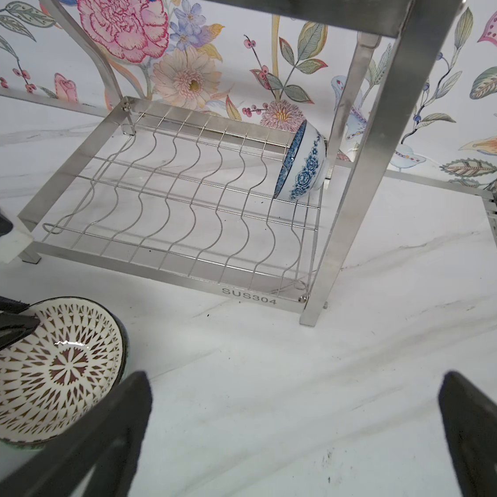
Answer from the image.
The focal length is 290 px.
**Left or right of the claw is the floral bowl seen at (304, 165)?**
Right.

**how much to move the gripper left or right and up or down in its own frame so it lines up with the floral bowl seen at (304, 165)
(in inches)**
Right: 0.8 in, down: 1.2 in.

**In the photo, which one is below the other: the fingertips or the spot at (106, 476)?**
The spot at (106, 476).

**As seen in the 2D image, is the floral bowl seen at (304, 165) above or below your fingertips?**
Above.

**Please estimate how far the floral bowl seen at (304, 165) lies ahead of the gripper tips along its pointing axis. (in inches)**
12.6 in.

